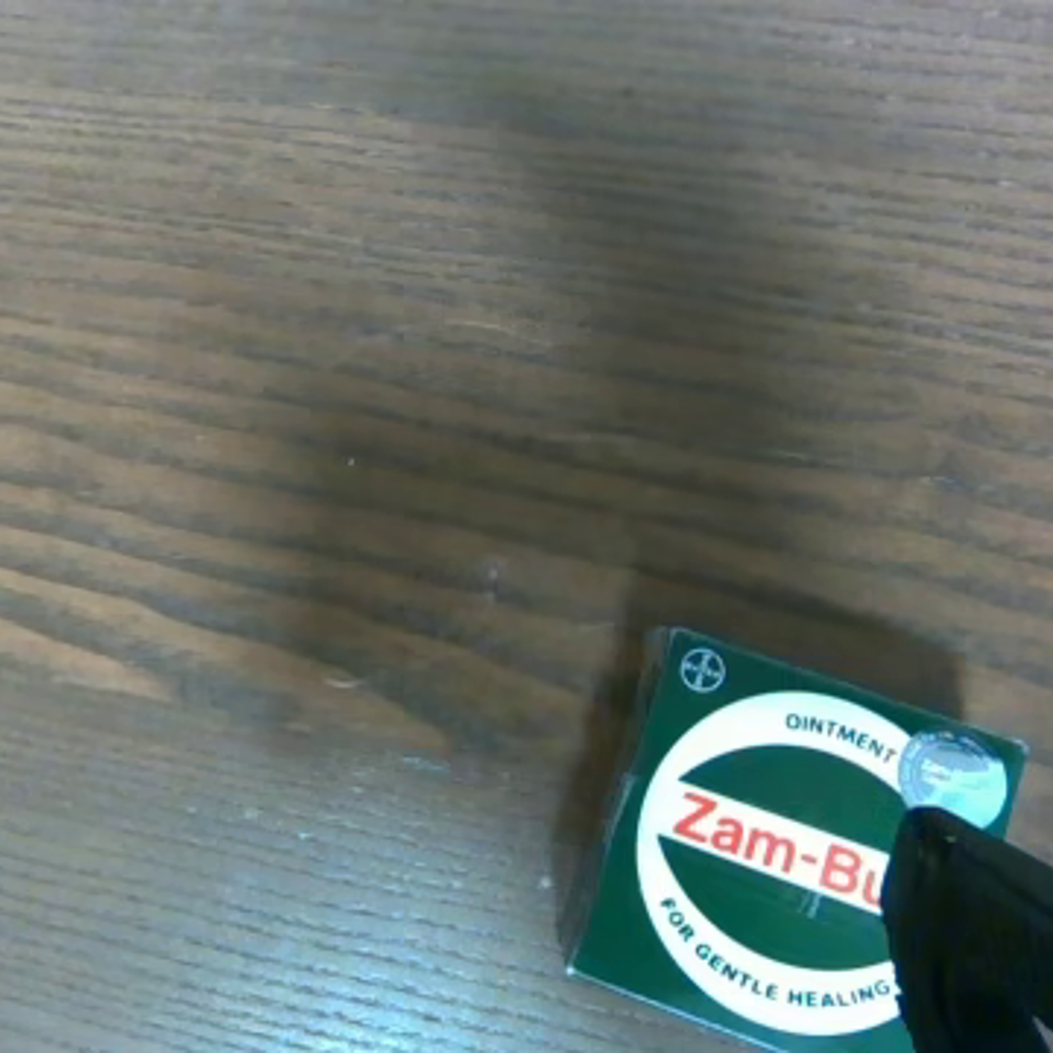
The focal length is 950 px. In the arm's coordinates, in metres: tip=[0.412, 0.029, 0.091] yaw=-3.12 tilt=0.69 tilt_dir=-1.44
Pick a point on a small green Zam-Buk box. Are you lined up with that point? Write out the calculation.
Small green Zam-Buk box: at (785, 761)
Where the gripper would land if lowered straight down: (446, 809)
Offset right in the picture ≈ 0.060 m
Offset up in the picture ≈ 0.011 m
Picture right, in the arm's axes = (cos(yaw), sin(yaw)) = (cos(-3.12), sin(-3.12)) = (-1.000, -0.022)
Picture up, in the arm's axes = (-sin(yaw), cos(yaw)) = (0.022, -1.000)
Move = offset right * picture right + offset up * picture up = 0.060 * (-1.000, -0.022) + 0.011 * (0.022, -1.000) = (-0.060, -0.012) m
Goal = tip + move = (0.412, 0.029) + (-0.060, -0.012) = (0.352, 0.017) m
Distance to move = sqrt((-0.060)^2 + (-0.012)^2) = 0.061 m
Lined up (within 0.02 m)? 0.061 >= 0.02, so no
